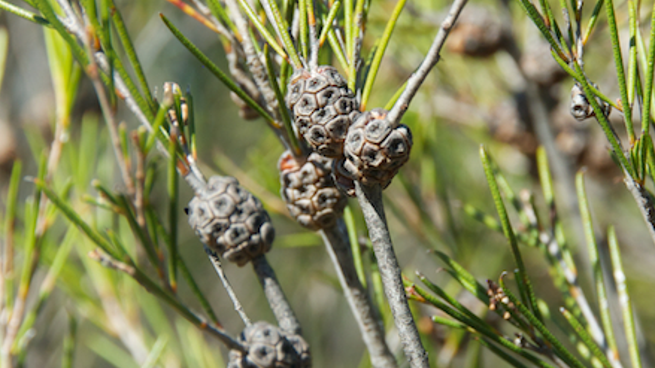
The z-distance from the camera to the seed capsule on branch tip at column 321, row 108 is 122 millimetres.
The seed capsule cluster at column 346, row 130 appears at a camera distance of 122 millimetres.
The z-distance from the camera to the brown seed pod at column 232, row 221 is 127 millimetres.
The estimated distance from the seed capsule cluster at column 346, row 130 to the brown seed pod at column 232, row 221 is 17 millimetres.
